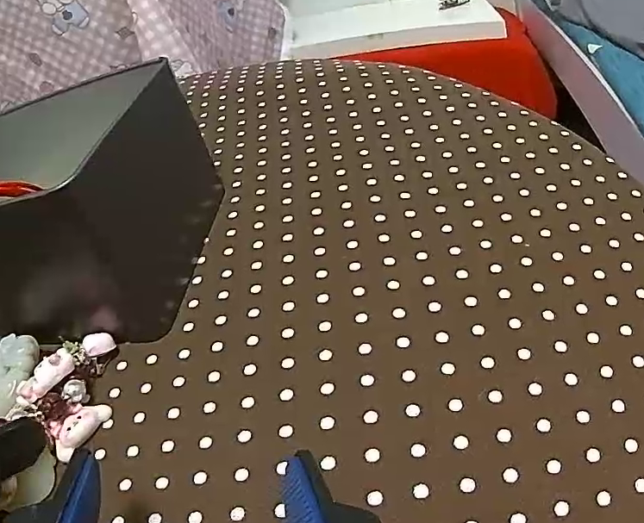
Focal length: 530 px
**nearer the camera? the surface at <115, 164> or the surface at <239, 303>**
Should be the surface at <115, 164>.

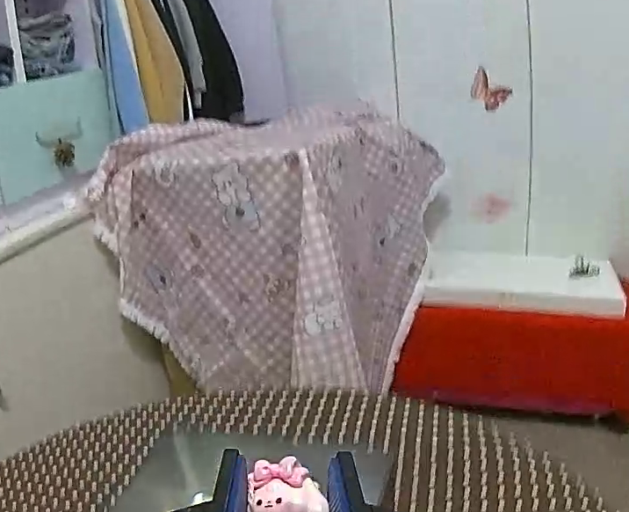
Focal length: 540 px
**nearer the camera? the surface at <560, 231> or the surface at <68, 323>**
Should be the surface at <68, 323>.

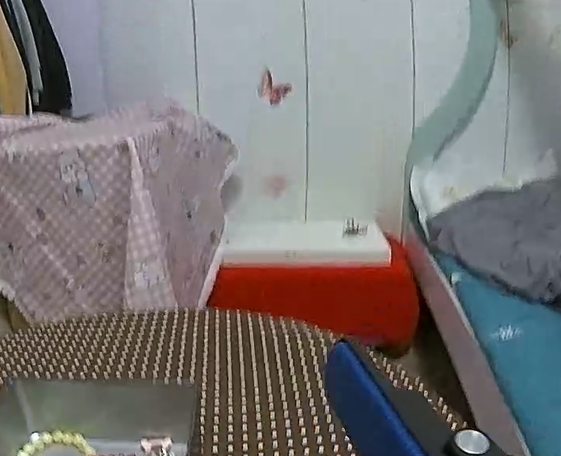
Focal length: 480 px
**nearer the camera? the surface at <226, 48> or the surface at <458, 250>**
Should be the surface at <458, 250>.

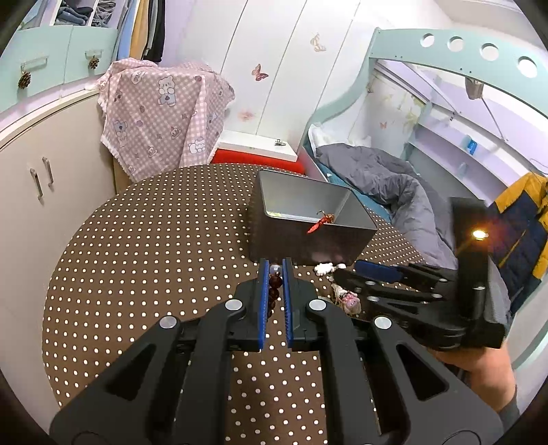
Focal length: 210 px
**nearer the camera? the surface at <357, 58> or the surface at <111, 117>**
Should be the surface at <111, 117>.

